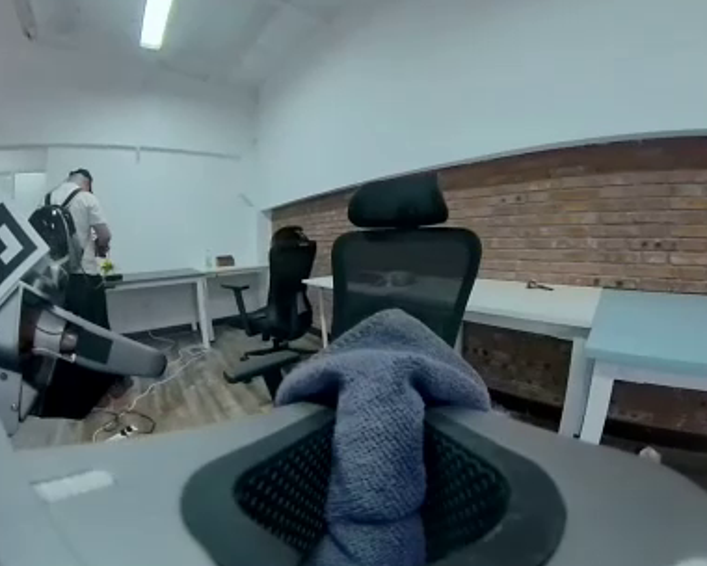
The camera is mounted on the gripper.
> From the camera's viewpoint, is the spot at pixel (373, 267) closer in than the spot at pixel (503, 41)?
Yes
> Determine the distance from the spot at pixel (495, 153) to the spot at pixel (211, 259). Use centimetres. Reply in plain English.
~306.0 centimeters
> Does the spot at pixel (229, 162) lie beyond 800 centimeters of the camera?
No
